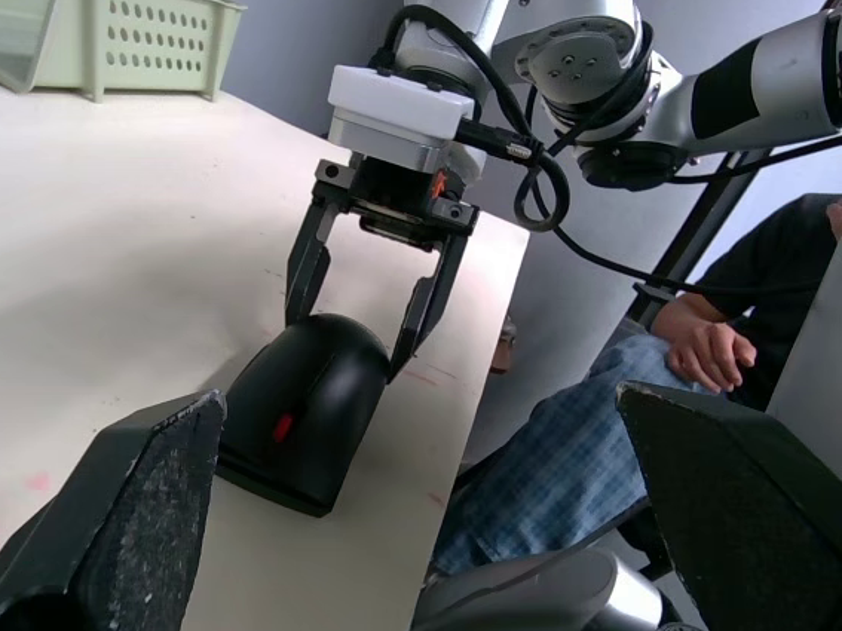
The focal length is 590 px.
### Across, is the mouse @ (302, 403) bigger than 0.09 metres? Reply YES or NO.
NO

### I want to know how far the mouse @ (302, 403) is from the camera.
around 0.236 metres

